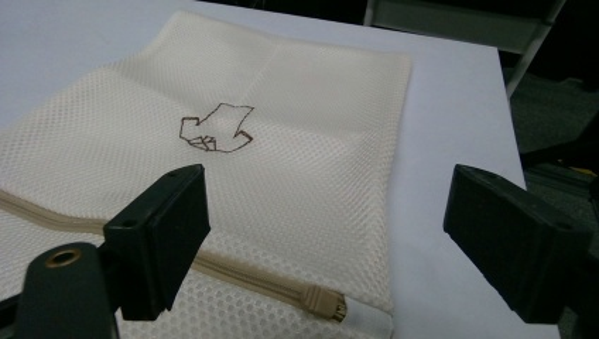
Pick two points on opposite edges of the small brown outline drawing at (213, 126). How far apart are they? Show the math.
True span: about 4.9 cm
Endpoints: (181, 125), (240, 128)
Apparent span = sqrt((240 - 181)^2 + (128 - 125)^2) = 59 px
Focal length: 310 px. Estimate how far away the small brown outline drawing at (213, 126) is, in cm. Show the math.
Distance from the camera = focal length * true span / apparent span = 310 * 4.9 / 59 = 25.7 cm
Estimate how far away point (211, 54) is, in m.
0.339
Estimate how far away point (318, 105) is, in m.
0.280
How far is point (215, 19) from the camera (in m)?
0.392
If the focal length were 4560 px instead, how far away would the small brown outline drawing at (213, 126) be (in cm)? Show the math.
Distance from the camera = focal length * true span / apparent span = 4560 * 4.9 / 59 = 378.7 cm
